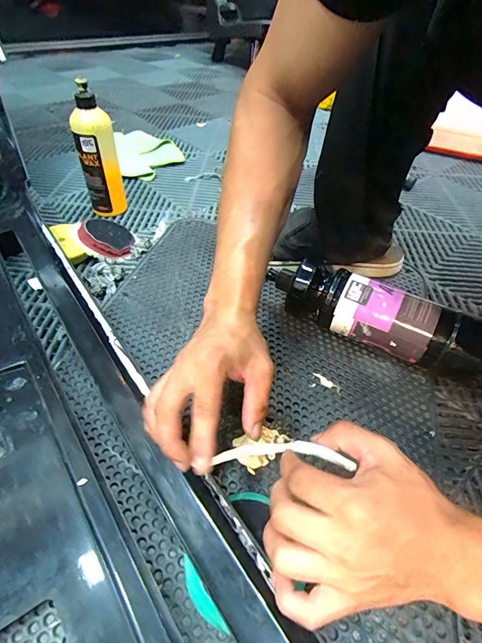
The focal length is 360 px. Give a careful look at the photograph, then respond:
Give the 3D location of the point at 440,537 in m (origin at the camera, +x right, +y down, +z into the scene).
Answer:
(0.123, 0.133, 0.221)

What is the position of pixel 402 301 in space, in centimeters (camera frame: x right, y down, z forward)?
(19.0, -2.3, 42.2)

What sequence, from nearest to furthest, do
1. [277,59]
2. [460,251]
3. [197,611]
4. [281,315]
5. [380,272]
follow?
[197,611]
[277,59]
[281,315]
[380,272]
[460,251]

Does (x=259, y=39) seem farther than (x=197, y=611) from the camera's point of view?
Yes

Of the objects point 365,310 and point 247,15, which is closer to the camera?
point 365,310

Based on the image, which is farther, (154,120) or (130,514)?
(154,120)

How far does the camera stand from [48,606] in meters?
0.274

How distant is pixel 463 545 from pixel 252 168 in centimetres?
33.2

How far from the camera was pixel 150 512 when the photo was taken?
0.327 m

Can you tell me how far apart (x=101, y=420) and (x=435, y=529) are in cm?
31.7

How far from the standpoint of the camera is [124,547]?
304 millimetres

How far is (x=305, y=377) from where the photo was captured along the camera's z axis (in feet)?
1.431

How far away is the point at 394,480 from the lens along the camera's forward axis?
0.773 ft

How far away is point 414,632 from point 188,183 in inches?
30.30

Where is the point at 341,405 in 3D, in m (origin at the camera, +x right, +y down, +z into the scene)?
(0.116, 0.097, 0.412)

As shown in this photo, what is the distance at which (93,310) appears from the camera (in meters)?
0.453

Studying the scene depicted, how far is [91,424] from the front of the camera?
0.381 metres

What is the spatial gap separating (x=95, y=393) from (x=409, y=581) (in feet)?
1.102

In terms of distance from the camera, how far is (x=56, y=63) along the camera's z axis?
4.545 feet

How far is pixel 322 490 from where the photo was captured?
0.761ft

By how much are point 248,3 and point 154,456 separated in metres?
1.771

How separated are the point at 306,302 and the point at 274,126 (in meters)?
0.206

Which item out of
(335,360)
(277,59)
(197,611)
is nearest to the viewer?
(197,611)
